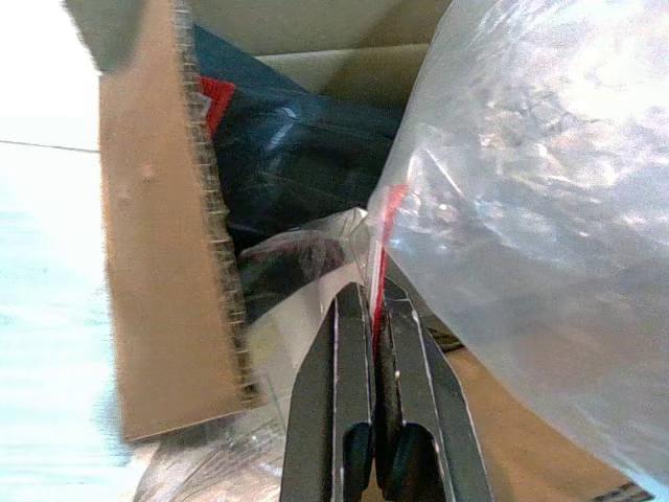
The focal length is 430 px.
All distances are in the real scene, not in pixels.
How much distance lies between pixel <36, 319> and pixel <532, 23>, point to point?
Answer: About 18.2 inches.
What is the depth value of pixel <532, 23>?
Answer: About 4.2 inches.
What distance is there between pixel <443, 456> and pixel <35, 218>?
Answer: About 19.8 inches.
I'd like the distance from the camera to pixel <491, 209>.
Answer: About 3.9 inches.
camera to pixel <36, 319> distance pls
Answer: About 15.8 inches.
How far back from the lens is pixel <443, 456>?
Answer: About 2.5 inches.
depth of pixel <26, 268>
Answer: About 16.5 inches.
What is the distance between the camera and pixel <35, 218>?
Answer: About 17.3 inches.
